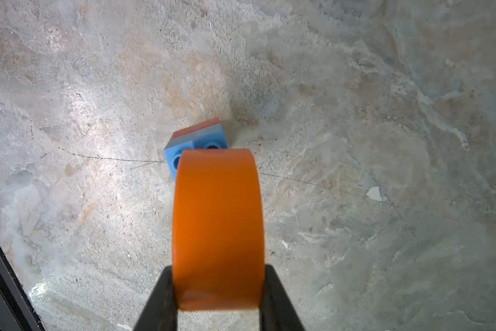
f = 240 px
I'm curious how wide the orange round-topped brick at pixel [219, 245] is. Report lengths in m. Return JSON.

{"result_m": 0.030}

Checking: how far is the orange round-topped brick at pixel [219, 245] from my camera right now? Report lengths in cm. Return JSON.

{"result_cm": 7.9}

